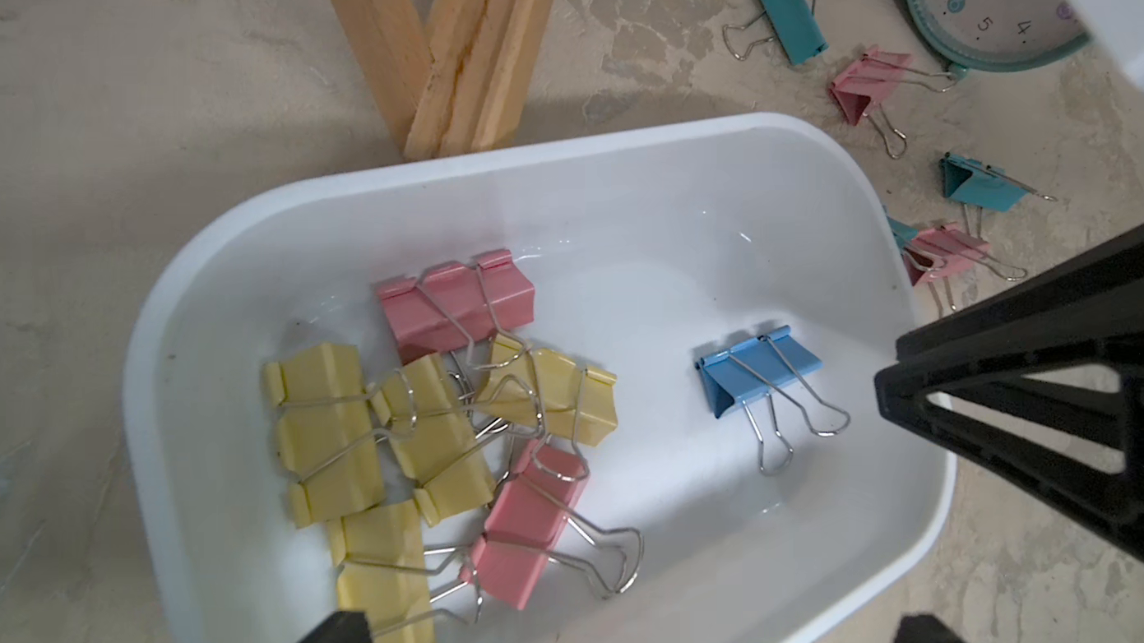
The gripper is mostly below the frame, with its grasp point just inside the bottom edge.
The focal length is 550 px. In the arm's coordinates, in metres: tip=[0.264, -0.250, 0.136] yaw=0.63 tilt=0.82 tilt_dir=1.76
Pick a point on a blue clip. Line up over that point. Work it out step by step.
Blue clip: at (756, 370)
Where the gripper would land: (513, 563)
Offset right in the image ~ 0.103 m
Offset up in the image ~ 0.068 m
Image right, in the arm's axes = (cos(yaw), sin(yaw)) = (cos(0.63), sin(0.63)) = (0.808, 0.589)
Image up, in the arm's axes = (-sin(yaw), cos(yaw)) = (-0.589, 0.808)
Move = offset right * image right + offset up * image up = 0.103 * (0.808, 0.589) + 0.068 * (-0.589, 0.808) = (0.043, 0.116) m
Goal = tip + move = (0.264, -0.250) + (0.043, 0.116) = (0.307, -0.134) m
Length of the move = sqrt(0.043**2 + 0.116**2) = 0.124 m
Already lined up (within 0.02 m)? 0.124 >= 0.02, so no
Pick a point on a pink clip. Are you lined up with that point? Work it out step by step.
Pink clip: at (865, 85)
Where the gripper would land: (513, 563)
Offset right in the image ~ 0.191 m
Offset up in the image ~ 0.230 m
Image right, in the arm's axes = (cos(yaw), sin(yaw)) = (cos(0.63), sin(0.63)) = (0.808, 0.589)
Image up, in the arm's axes = (-sin(yaw), cos(yaw)) = (-0.589, 0.808)
Move = offset right * image right + offset up * image up = 0.191 * (0.808, 0.589) + 0.230 * (-0.589, 0.808) = (0.019, 0.298) m
Goal = tip + move = (0.264, -0.250) + (0.019, 0.298) = (0.283, 0.048) m
Length of the move = sqrt(0.019**2 + 0.298**2) = 0.299 m
Lined up (within 0.02 m)? 0.299 >= 0.02, so no
